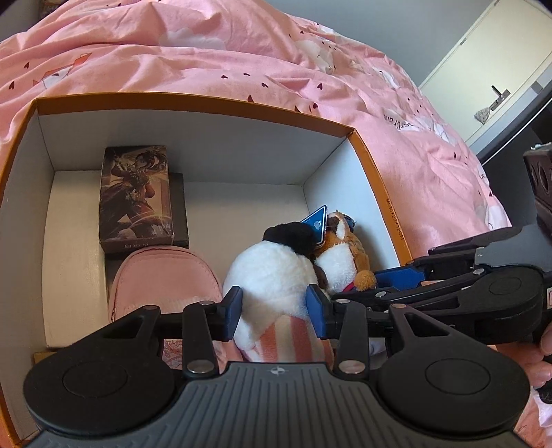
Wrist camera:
the pink pouch seen at 166,279/the black ear seen at 292,236 farther from lens: black ear
measured depth of the illustrated card box seen at 137,195 (cm): 17.4
distance the black ear seen at 292,236 to the point at 341,26 (cm): 208.4
the point at 367,26 depth (cm): 146.8
camera range to the point at 78,227 (cm): 16.6
viewer distance to the point at 293,246 (cm): 19.2
the point at 341,26 camera depth (cm): 147.5
